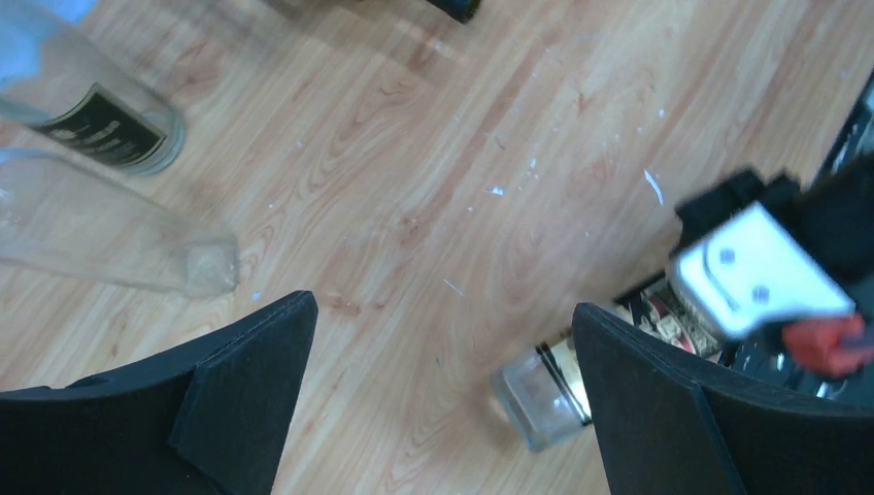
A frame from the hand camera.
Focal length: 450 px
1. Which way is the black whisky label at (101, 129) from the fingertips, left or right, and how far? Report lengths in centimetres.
27.3cm to the left
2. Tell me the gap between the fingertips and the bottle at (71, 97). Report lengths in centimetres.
33.9cm
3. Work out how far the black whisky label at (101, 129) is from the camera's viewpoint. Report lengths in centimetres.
34.5cm
